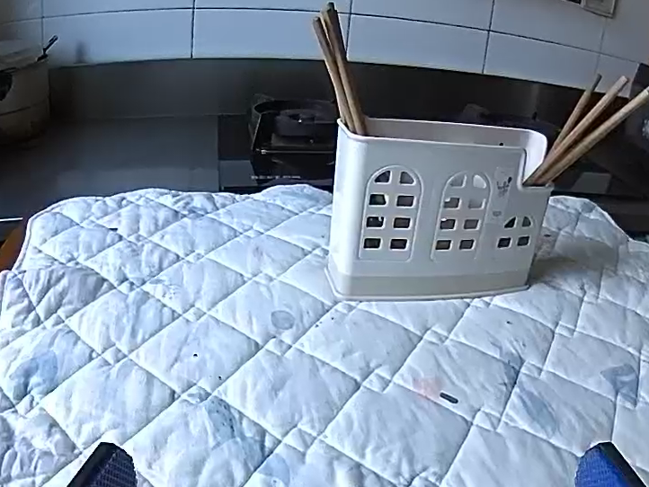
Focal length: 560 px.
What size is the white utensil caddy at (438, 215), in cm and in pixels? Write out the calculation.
True span ≈ 15.8 cm
Opposite edges: (434, 297), (443, 122)
Apparent span = √((443 − 434)² + (297 − 122)²) = 175 px
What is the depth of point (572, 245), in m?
0.62
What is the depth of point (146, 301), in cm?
44.0
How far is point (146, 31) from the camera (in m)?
1.00
